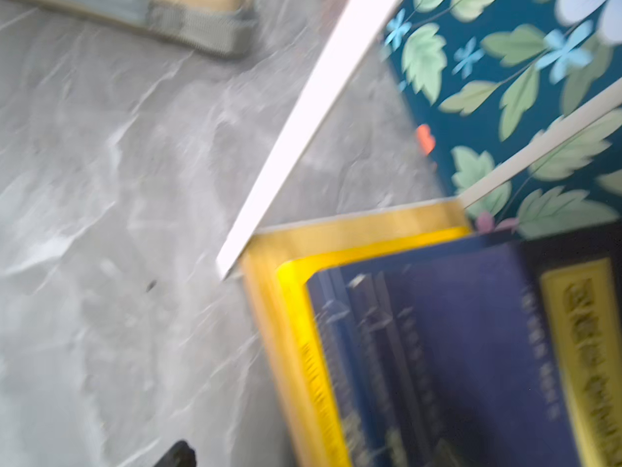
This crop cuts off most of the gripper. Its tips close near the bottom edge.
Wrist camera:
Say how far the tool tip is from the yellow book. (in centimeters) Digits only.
10.7
